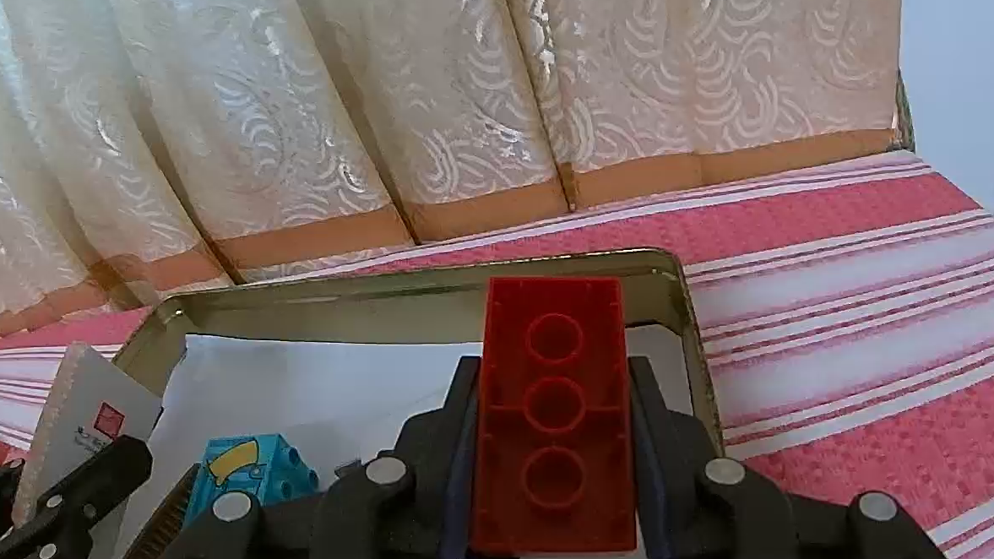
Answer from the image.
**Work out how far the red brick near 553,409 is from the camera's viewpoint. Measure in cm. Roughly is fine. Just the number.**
10

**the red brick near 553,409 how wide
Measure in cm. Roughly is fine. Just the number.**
3

